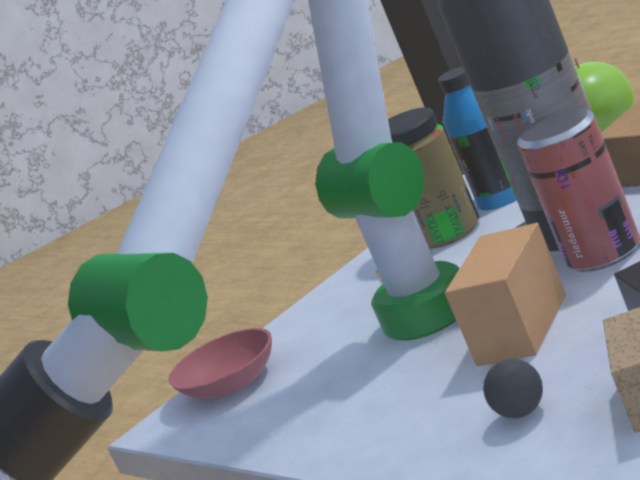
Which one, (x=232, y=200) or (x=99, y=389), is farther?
(x=232, y=200)

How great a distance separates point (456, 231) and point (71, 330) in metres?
0.585

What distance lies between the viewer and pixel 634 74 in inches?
163.97

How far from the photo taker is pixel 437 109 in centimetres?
331.2

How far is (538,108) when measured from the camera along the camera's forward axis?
145.4 cm

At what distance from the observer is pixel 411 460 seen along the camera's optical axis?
1.267 m

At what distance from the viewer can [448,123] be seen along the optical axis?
1641 millimetres

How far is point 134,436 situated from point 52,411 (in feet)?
1.378

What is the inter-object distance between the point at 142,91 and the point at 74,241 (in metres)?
0.472

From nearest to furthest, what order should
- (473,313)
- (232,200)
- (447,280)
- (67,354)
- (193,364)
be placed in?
(67,354)
(473,313)
(447,280)
(193,364)
(232,200)

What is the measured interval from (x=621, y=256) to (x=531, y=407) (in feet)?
0.770

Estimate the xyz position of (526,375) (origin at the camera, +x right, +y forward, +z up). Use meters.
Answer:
(0.146, 1.239, -0.096)

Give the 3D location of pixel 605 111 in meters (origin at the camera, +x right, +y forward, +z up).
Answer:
(0.272, 1.668, 0.123)

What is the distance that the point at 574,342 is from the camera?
52.48 inches

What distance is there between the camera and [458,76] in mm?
1625

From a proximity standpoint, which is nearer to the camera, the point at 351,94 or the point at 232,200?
the point at 351,94

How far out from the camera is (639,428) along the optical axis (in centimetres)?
117.0

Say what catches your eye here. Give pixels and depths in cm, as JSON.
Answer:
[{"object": "box", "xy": [506, 295], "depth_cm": 132.4}, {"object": "can", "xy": [579, 189], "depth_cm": 140.7}]
